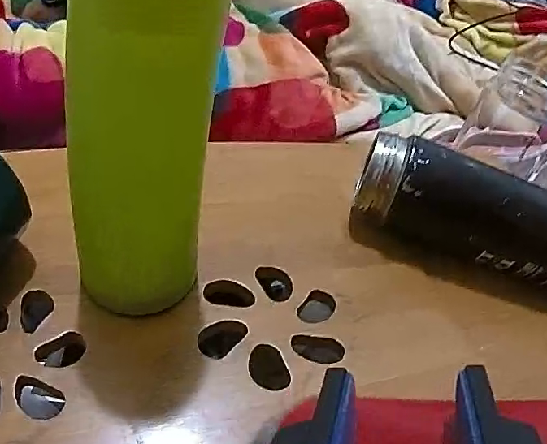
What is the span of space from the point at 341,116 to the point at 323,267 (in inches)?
13.67

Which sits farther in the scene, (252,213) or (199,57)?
(252,213)

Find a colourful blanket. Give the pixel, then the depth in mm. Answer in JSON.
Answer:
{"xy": [368, 34], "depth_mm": 645}

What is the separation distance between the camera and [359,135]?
0.62 metres

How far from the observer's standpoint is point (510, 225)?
0.941ft

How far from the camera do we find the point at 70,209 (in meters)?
0.30

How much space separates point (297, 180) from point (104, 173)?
0.18 m

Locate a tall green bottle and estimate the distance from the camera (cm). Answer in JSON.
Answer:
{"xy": [141, 123], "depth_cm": 17.8}

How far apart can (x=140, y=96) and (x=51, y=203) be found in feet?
0.52

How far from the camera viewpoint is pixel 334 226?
12.85 inches

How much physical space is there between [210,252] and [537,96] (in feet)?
0.80

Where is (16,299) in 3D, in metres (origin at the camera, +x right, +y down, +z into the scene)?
(-0.141, 0.037, 0.242)

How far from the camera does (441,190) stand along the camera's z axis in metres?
0.29

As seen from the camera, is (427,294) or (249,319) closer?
(249,319)

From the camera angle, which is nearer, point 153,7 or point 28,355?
point 153,7

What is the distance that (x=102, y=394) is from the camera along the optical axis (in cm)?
21.6

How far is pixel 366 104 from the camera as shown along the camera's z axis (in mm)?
637

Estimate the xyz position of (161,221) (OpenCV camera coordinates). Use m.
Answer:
(-0.049, -0.001, 0.215)

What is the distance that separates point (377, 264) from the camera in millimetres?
309

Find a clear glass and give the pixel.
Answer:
[527,115]

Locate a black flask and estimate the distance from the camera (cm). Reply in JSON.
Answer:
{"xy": [498, 221], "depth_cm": 28.8}
